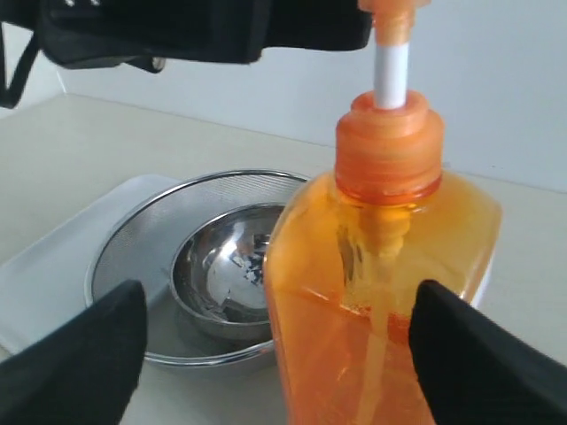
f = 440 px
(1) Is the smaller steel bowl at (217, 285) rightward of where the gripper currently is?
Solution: no
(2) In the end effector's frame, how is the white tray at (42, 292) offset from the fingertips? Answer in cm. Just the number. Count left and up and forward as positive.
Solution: (+23.7, -17.7, +28.0)
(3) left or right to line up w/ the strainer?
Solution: left
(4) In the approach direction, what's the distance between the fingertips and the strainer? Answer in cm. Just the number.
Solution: 26.4
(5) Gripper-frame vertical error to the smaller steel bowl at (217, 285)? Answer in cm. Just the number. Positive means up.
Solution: -13.4
